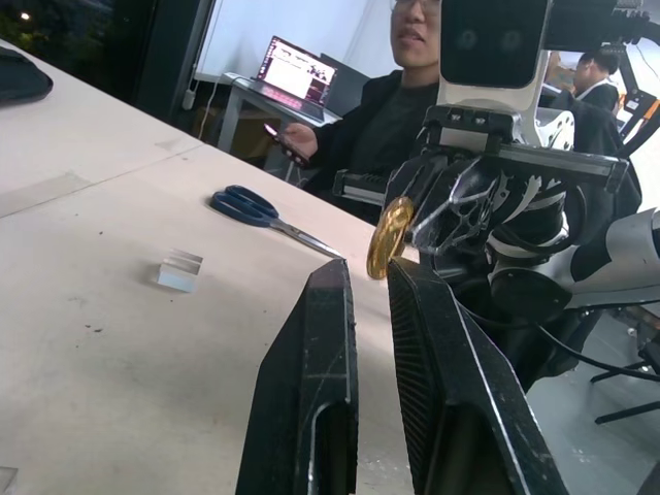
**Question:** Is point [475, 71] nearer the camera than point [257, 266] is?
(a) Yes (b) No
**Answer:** (a) Yes

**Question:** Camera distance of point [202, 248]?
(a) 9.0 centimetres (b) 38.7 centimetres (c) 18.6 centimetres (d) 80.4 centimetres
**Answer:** (b) 38.7 centimetres

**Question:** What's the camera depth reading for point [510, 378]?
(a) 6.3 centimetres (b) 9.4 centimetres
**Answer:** (a) 6.3 centimetres

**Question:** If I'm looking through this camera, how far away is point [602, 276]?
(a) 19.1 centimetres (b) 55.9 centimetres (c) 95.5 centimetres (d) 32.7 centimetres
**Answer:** (d) 32.7 centimetres

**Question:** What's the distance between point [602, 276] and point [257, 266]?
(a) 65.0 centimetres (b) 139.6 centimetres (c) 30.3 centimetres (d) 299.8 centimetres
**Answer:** (c) 30.3 centimetres

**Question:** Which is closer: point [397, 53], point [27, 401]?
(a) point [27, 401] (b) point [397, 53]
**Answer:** (a) point [27, 401]

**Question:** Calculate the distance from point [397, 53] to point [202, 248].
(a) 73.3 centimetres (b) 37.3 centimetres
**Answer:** (a) 73.3 centimetres

